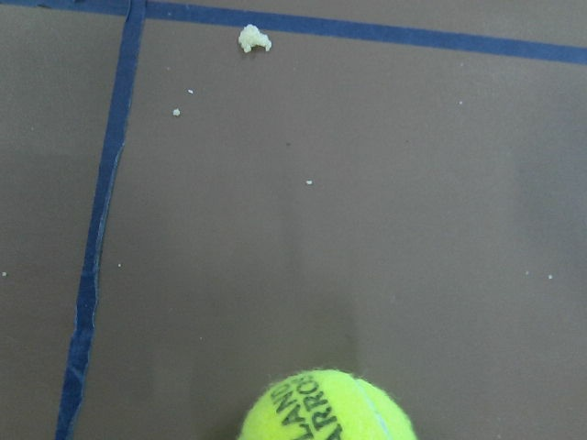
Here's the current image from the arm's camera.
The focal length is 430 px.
Operator: Between the point at [473, 405] and the point at [354, 356], what's the distance?
Options: 6 cm | 4 cm
Robot: 6 cm
Operator: the point at [115, 425] further than 10 cm from cam
Options: Yes | No
Robot: Yes
Operator: Range to the point at [91, 336]?
Options: 19 cm | 30 cm
Robot: 19 cm
